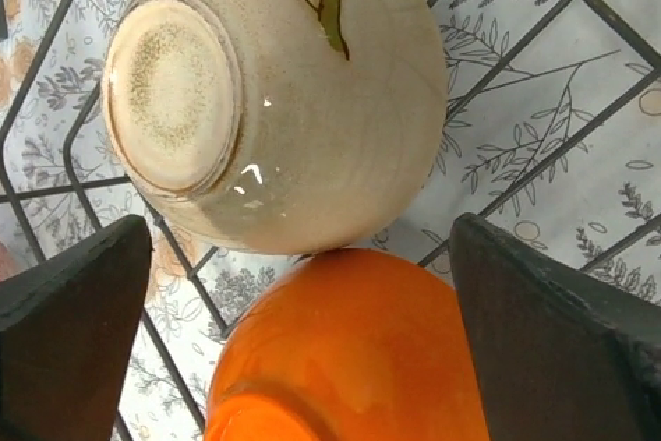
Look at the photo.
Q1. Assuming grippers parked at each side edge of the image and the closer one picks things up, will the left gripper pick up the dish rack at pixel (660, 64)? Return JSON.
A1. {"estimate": "no"}

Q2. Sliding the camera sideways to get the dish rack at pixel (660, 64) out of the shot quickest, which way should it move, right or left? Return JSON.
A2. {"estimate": "left"}

